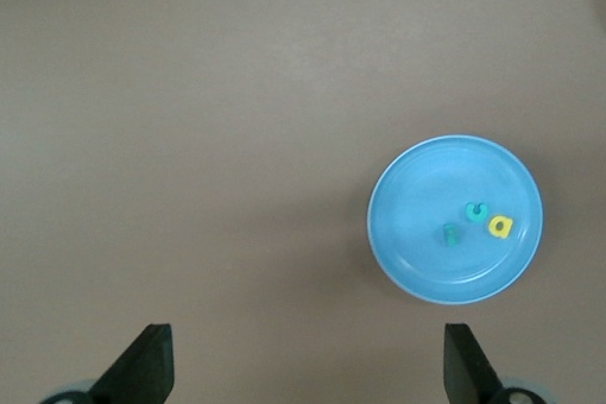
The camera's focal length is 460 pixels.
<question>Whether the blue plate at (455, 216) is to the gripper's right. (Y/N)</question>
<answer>Y</answer>
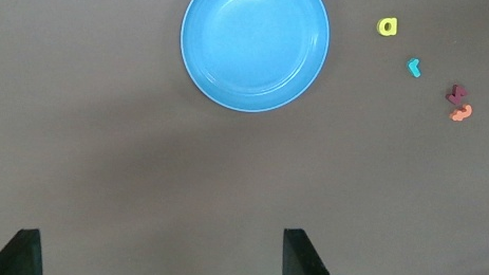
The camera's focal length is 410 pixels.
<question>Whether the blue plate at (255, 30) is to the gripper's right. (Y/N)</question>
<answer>Y</answer>
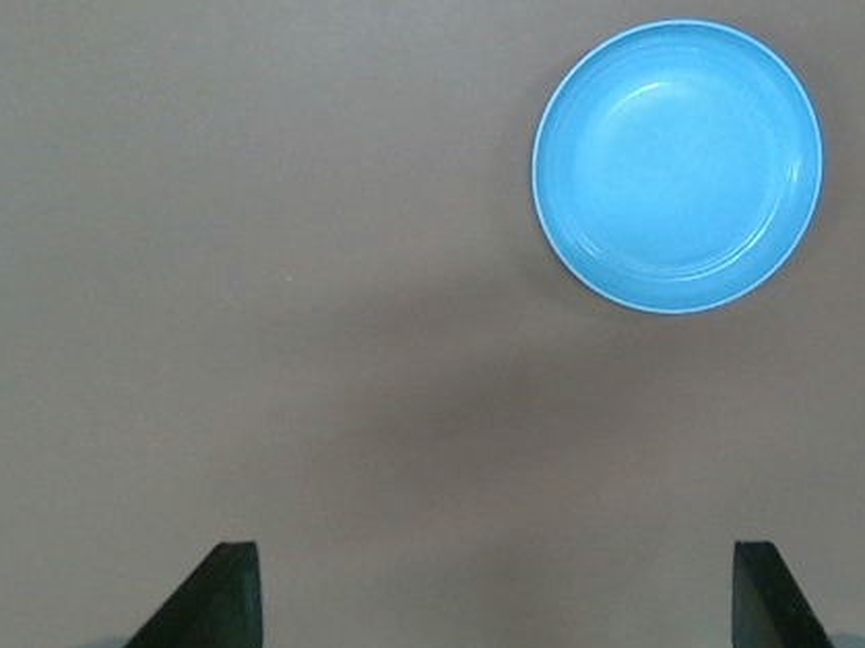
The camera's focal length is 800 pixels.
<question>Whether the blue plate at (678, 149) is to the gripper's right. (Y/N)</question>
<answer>Y</answer>
